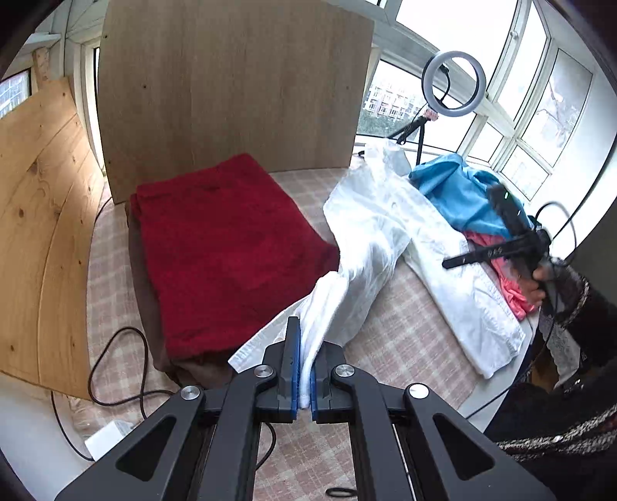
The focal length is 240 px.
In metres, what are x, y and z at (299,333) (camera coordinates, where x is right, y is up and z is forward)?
(-0.003, -0.032, 0.103)

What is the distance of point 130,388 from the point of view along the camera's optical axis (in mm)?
171

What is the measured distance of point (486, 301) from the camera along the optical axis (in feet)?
1.22

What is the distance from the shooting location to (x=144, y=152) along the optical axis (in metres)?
0.28

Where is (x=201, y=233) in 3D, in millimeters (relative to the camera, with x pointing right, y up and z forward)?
(-111, 30, 237)

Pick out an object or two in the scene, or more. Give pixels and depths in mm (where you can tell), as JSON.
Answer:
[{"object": "folded red garment", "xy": [228, 247]}, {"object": "checked tablecloth", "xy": [409, 328], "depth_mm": 301}, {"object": "white shirt", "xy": [390, 231]}, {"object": "blue garment", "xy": [459, 193], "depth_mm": 508}]

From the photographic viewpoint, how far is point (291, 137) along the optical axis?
413 millimetres

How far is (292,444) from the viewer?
0.18 m

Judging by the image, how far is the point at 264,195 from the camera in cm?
28.9

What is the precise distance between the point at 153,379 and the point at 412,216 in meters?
0.50

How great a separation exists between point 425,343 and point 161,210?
14.97 inches

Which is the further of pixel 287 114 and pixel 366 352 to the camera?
pixel 287 114

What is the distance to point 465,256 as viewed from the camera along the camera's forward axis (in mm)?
289

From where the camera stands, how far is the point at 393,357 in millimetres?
269

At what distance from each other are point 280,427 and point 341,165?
526mm

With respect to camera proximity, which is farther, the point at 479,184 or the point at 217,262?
the point at 479,184

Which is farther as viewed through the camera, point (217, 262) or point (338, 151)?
point (338, 151)

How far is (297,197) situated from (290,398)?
380 mm
